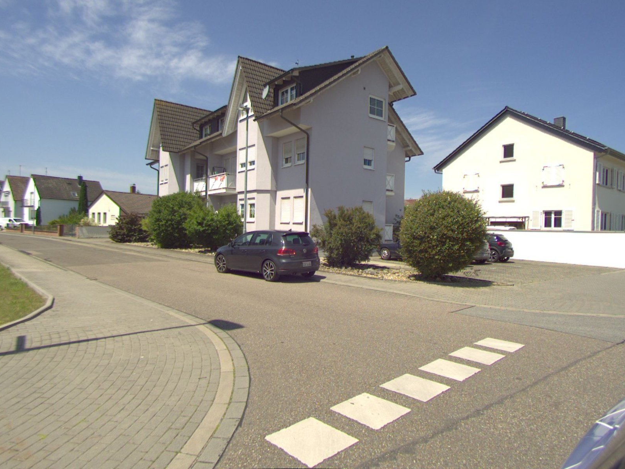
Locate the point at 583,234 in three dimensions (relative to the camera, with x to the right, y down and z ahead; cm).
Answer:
(1439, 0, 2121)

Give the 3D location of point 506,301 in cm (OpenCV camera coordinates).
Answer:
(436, 146, 894)

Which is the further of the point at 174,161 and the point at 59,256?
the point at 174,161

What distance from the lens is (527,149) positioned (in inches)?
1087

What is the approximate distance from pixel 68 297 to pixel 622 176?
33.5m

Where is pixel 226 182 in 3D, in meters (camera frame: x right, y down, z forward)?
(-5.37, -3.12, 23.91)

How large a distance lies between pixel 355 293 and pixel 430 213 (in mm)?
3223

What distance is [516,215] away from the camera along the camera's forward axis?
2789cm

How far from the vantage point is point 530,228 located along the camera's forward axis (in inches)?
915

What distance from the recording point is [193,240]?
23940 mm

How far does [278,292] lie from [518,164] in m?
25.3

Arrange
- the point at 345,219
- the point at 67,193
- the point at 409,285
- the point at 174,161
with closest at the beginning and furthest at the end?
the point at 409,285 < the point at 345,219 < the point at 174,161 < the point at 67,193

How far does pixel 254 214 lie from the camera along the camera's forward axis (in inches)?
836

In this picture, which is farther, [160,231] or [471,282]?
[160,231]

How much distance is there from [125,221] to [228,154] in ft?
33.6

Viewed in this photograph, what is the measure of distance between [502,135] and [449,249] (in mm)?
22153

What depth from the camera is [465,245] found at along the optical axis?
35.0ft

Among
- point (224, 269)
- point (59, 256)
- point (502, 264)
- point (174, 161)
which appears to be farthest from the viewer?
point (174, 161)

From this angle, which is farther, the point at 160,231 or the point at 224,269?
the point at 160,231

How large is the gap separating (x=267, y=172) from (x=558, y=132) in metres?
19.7

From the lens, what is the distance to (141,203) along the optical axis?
4612 centimetres

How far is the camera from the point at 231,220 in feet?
66.5

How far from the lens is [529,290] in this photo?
34.4 feet
